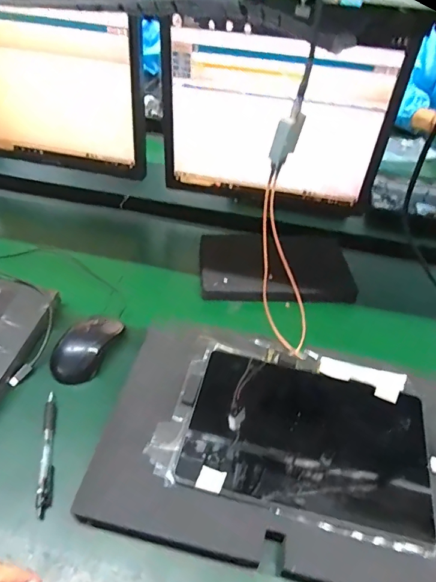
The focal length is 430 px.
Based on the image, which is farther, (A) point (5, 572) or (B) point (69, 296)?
(B) point (69, 296)

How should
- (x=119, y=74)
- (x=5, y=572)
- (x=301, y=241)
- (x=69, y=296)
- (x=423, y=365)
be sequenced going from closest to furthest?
(x=5, y=572) → (x=423, y=365) → (x=69, y=296) → (x=301, y=241) → (x=119, y=74)

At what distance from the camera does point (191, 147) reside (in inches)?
30.08

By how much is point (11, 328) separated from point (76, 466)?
0.203m

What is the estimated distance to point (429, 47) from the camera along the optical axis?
3.752 feet

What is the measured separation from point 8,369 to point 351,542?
0.420m

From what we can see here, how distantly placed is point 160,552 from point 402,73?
0.670 meters

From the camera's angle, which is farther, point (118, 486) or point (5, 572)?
point (118, 486)

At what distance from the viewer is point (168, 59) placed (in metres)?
0.655

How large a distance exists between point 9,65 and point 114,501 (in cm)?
77.8

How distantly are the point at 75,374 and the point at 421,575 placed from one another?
41.8 centimetres

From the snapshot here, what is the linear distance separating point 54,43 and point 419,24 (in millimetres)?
629

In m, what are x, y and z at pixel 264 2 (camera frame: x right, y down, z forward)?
(0.042, -0.260, 0.393)

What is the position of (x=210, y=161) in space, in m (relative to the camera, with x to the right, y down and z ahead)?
(-0.014, -0.235, 0.787)

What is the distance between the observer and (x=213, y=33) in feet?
2.067

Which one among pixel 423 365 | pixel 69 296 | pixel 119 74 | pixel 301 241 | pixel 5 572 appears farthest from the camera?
pixel 119 74

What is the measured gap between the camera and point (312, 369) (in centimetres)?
53.9

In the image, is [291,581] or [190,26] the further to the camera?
[190,26]

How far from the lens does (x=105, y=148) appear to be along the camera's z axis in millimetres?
993

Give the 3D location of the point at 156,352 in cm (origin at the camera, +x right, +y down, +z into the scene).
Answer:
(-7.7, 7.7, 53.8)

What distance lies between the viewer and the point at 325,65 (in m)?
0.625

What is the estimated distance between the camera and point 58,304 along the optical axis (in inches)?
24.31

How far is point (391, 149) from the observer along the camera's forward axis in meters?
1.100
